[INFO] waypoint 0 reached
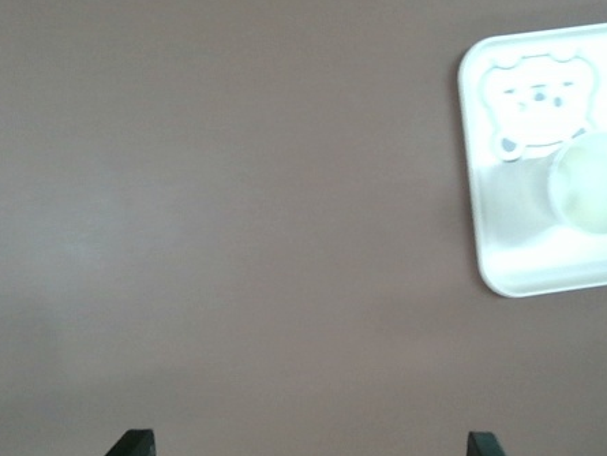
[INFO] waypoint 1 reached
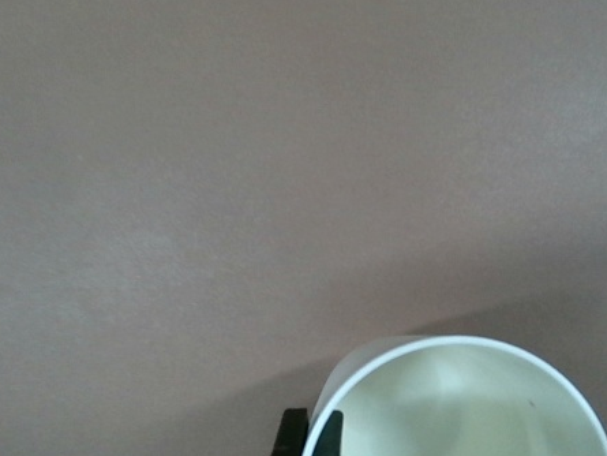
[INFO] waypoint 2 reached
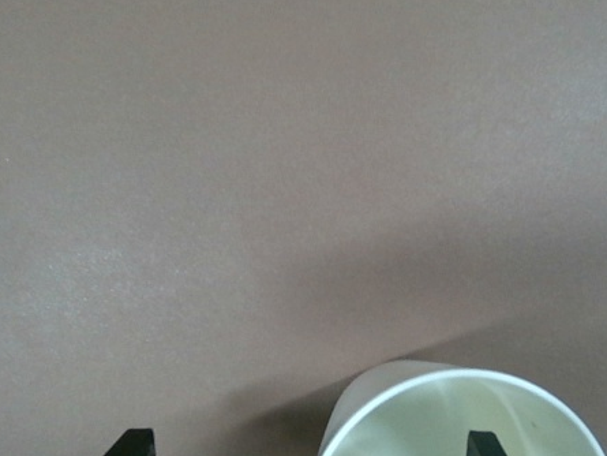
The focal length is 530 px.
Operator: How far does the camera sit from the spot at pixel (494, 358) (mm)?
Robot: 202
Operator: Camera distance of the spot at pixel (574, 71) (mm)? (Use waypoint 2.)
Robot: 212
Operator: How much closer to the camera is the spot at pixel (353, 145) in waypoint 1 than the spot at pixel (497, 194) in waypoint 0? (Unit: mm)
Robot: 206
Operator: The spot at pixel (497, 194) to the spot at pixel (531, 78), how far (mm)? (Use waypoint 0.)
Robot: 103
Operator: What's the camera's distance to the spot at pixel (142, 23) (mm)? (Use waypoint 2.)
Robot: 216
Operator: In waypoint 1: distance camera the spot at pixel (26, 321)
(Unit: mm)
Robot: 245
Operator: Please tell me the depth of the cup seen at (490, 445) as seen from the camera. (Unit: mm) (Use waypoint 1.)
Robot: 185
